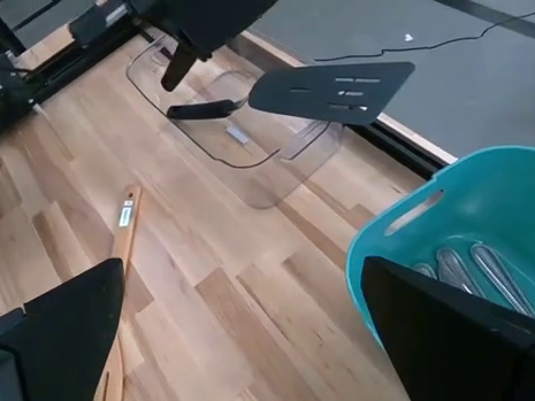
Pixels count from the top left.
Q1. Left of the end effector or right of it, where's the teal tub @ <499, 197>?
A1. right

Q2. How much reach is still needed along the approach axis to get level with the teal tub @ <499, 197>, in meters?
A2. roughly 0.207 m

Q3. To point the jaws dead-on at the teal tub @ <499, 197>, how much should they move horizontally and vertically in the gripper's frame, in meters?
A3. right 0.237 m; down 0.049 m

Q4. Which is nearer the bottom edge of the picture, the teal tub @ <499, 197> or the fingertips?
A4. the fingertips

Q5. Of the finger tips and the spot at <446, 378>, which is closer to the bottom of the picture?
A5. the spot at <446, 378>

